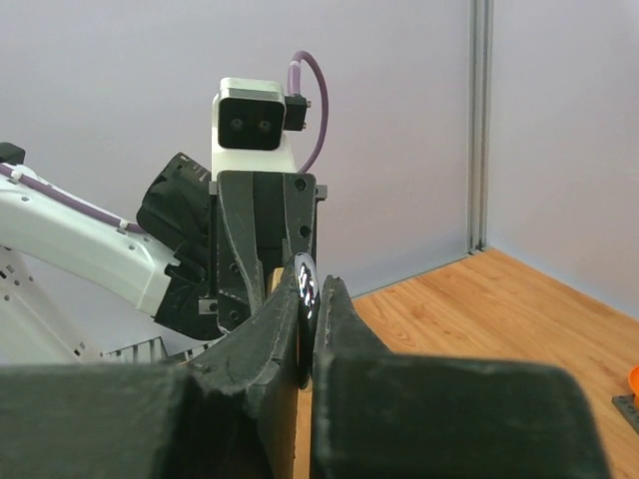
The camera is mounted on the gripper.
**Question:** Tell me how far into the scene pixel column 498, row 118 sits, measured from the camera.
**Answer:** 86.3 centimeters

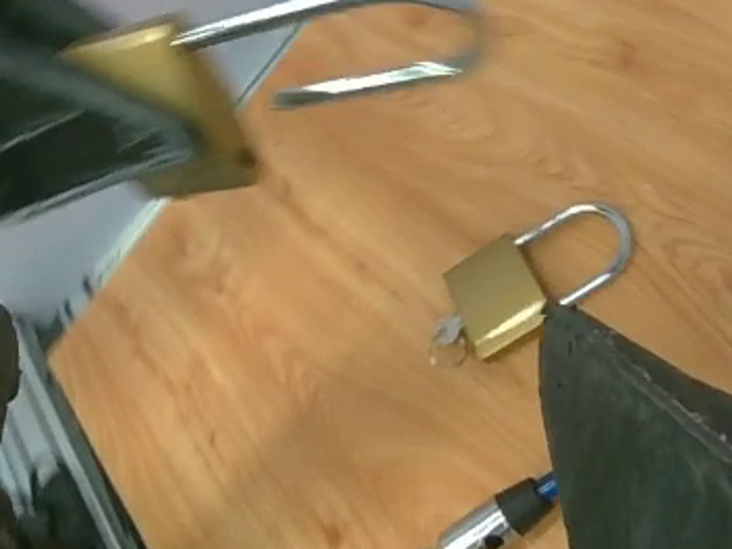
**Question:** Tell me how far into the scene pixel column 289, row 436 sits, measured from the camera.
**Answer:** 60.2 centimeters

